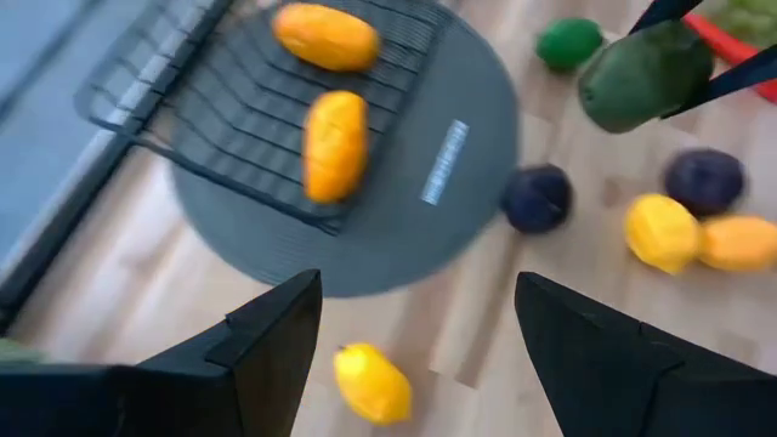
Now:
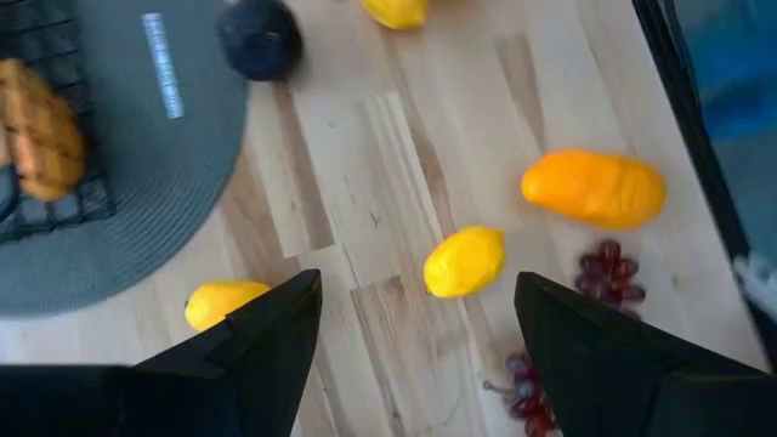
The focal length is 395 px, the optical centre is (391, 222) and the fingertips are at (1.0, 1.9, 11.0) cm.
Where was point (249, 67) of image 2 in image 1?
[516, 213]
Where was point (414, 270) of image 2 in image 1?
out of view
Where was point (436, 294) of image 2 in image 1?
out of view
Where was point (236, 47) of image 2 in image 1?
[519, 195]
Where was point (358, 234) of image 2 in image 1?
[500, 397]
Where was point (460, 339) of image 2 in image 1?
out of view
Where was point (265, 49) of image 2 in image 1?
[540, 211]
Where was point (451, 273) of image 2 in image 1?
out of view
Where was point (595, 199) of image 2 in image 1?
out of view
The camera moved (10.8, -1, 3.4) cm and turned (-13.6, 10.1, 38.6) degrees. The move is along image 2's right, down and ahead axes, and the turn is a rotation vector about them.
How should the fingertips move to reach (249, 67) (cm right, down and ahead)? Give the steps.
Match in image 1: (516, 213)
Lens distortion: small
Without the rotation = (516, 213) rotated by (13.6, -10.1, -38.6) degrees = (388, 70)
Shift in x = 388 - 249 = 139 px
Pixels from centre = 388 - 391 = -3 px
Depth = (focal length × move right - pixels from centre × move ahead) / shift = (395 × 10.8 - (-3) × 3.4) / 139 = (4266 - (-10.2)) / 139 = 4276.2 / 139 = 30.8 cm
Right of the camera ≈ -11.2 cm
Down from the camera ≈ -12.2 cm
Offset = (right, down, depth) - fingertips = (-11.2, -12.2, 30.8) - (1.0, 1.9, 11.0) = (-12.2, -14.1, 19.8) cm
Would the fingertips close on that exact spot? no
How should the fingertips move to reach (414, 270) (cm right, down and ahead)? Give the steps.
Match in image 1: out of view, so can't triangulate
Estimated depth ≈ 32.8 cm
Right of the camera = (x - centre x) × depth / focal length = (414 - 391) × 32.8 / 395 = 1.9 cm
Down from the camera = (y - centre y) × depth / focal length = (270 - 222) × 32.8 / 395 = 4.0 cm
Offset = (right, down, depth) - fingertips = (1.9, 4.0, 32.8) - (1.0, 1.9, 11.0) = (0.9, 2.1, 21.8) cm
Would the fingertips close on that exact spot? no
